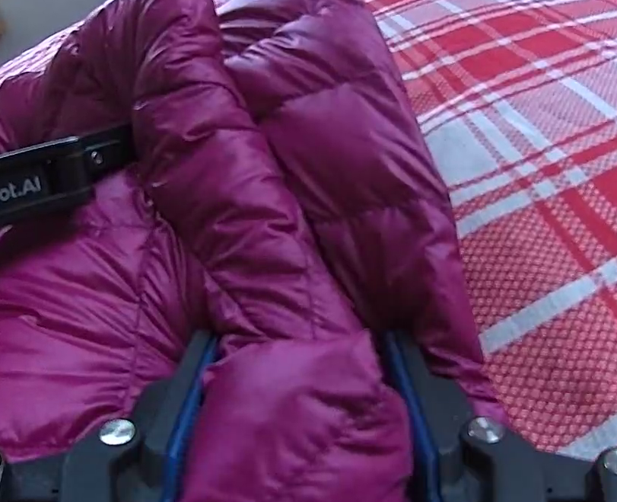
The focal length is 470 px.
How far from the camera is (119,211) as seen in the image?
0.129 m

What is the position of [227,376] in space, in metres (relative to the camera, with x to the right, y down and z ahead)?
(-0.016, 0.025, 0.091)

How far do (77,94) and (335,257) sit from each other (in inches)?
4.78

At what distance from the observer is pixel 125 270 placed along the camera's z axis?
120 millimetres

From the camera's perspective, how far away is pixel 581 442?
0.093 metres

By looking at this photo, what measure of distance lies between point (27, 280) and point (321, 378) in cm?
8.8

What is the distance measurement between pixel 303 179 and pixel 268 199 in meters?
0.012

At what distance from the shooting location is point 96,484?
0.063 m

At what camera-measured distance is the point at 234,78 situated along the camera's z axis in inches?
5.00

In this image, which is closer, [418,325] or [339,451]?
[339,451]

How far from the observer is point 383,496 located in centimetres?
7.2

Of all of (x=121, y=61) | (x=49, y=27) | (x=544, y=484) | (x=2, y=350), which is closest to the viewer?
(x=544, y=484)

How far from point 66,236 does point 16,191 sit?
2.2 cm

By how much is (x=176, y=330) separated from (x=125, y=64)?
0.305ft

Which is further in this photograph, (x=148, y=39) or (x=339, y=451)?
(x=148, y=39)

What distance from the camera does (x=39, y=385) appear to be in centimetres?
9.8

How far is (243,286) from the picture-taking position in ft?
0.363

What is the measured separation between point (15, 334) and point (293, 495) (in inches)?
3.34

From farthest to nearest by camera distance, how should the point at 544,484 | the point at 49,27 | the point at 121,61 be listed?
the point at 49,27, the point at 121,61, the point at 544,484

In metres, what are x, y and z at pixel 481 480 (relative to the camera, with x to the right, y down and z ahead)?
(0.030, 0.040, 0.071)

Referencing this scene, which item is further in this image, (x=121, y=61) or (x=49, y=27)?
(x=49, y=27)

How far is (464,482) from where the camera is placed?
0.234 ft

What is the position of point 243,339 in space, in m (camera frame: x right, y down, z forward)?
(-0.015, 0.020, 0.106)
